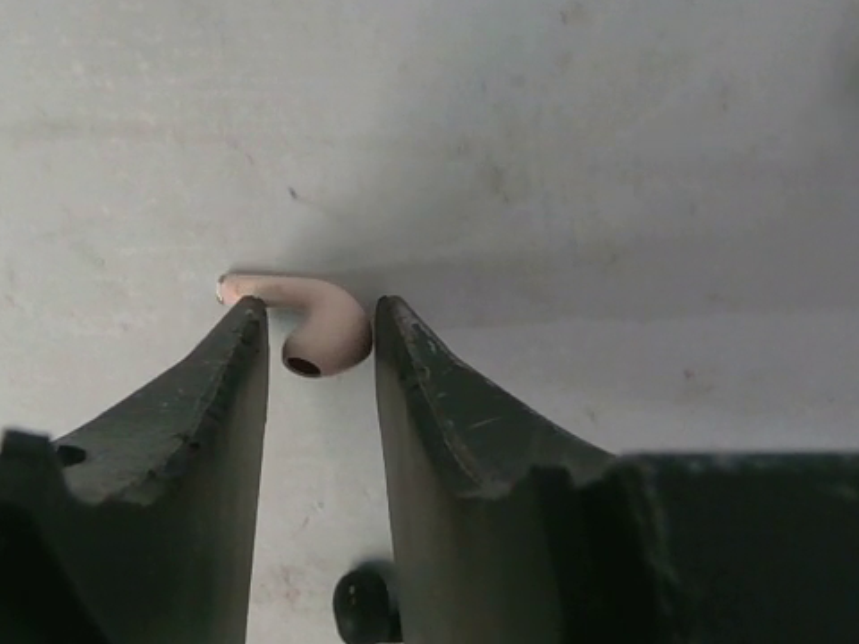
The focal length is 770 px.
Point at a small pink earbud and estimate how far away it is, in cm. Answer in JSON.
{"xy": [317, 322], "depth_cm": 14.8}
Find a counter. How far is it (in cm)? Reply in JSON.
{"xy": [93, 58], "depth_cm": 14.1}
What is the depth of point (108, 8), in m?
0.14
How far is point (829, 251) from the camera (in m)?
0.13
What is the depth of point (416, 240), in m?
0.14
